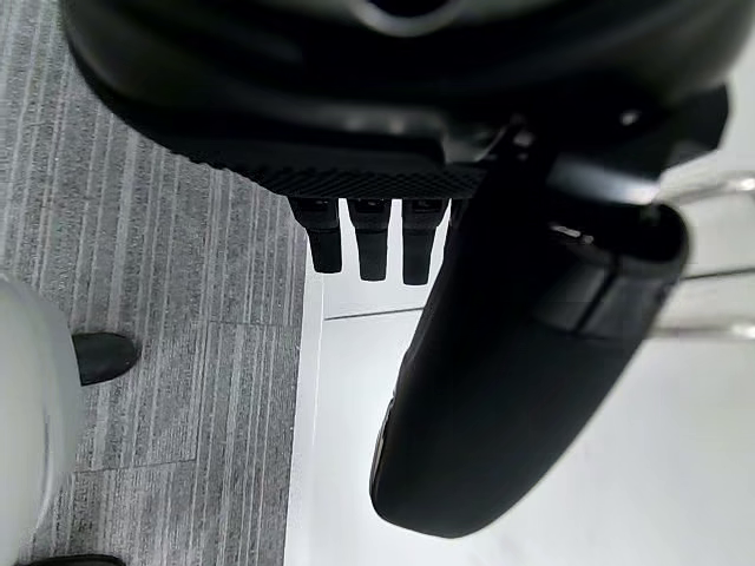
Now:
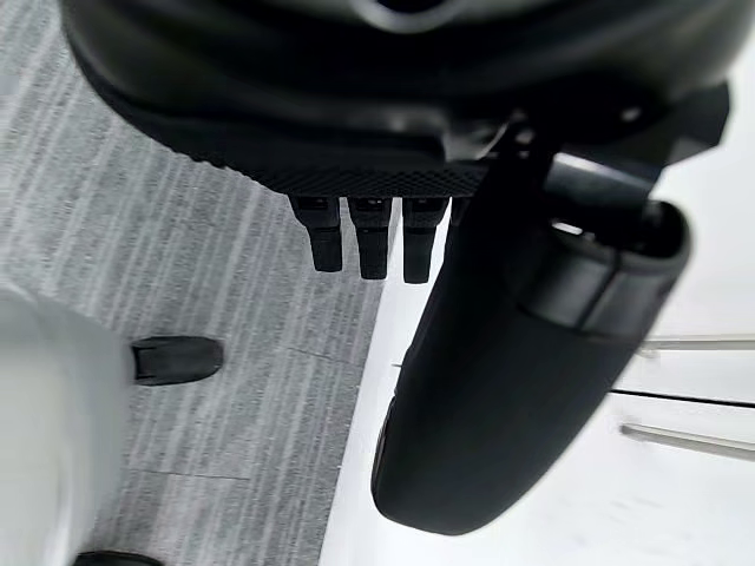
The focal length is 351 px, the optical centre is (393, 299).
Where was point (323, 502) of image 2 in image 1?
[281, 465]
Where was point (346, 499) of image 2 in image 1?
[303, 457]
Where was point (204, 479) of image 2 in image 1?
[144, 468]
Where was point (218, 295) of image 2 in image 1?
[113, 275]
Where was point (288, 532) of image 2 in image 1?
[248, 500]
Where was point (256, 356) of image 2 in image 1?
[174, 335]
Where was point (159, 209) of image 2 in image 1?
[19, 188]
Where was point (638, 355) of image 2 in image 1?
hidden
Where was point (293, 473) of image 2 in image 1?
[242, 444]
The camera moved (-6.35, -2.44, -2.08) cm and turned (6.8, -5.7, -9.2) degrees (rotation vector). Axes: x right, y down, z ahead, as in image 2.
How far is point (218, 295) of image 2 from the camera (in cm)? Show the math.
Match in image 1: (113, 275)
Lens distortion: small
Without the rotation = (113, 275) rotated by (-6.8, 5.7, 9.2) degrees = (171, 278)
Shift in x = 171 - 218 = -47 px
Pixels from centre = 171 - 393 = -222 px
Depth = (focal length × move right - pixels from centre × move ahead) / shift = (351 × (-6.35) - (-222) × (-2.08)) / (-47) = (-2228.85 - 461.76) / (-47) = -2690.61 / (-47) = 57.2 cm
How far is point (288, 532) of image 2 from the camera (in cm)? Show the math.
Match in image 1: (248, 500)
Lens distortion: small
Without the rotation = (248, 500) rotated by (-6.8, 5.7, 9.2) degrees = (244, 525)
Shift in x = 244 - 288 = -44 px
Pixels from centre = 244 - 393 = -149 px
Depth = (focal length × move right - pixels from centre × move ahead) / shift = (351 × (-6.35) - (-149) × (-2.08)) / (-44) = (-2228.85 - 309.92) / (-44) = -2538.77 / (-44) = 57.7 cm
